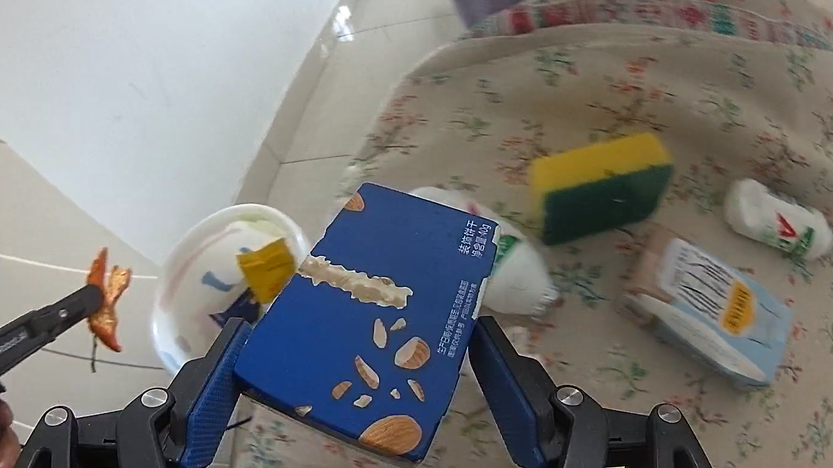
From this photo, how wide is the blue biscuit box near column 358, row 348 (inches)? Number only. 2.2
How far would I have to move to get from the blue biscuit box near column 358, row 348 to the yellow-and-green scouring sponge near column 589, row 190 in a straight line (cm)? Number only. 15.2
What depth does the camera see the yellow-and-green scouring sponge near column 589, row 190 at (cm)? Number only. 17.1
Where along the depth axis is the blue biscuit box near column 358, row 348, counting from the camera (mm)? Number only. 96
